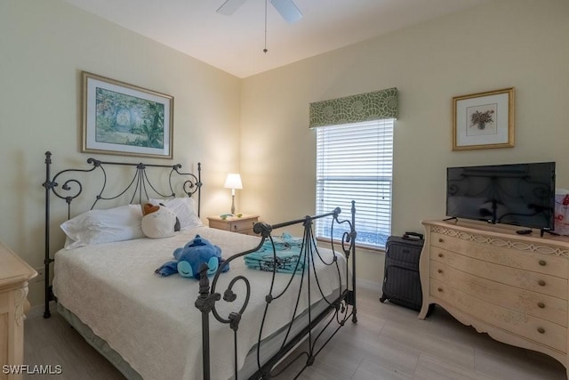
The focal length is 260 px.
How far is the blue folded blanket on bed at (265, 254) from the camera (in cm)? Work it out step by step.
Endpoints: (244, 256), (303, 260)
Real span ≈ 37.7 cm
Span in pixels = √((303 - 244)² + (260 - 256)²) = 59 px
Distance from the camera = focal length × real span / span in pixels = 260 × 37.7 / 59 = 166.1 cm
